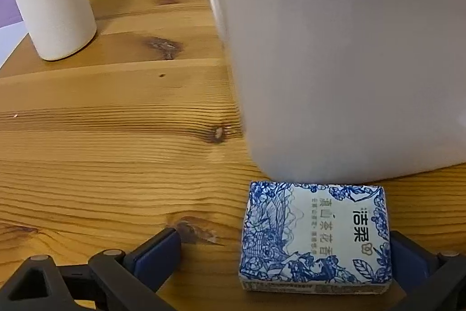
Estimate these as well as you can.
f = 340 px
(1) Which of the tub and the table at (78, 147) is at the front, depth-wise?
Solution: The tub.
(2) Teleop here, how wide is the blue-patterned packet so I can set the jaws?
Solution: About 6.0 cm, judging by the image.
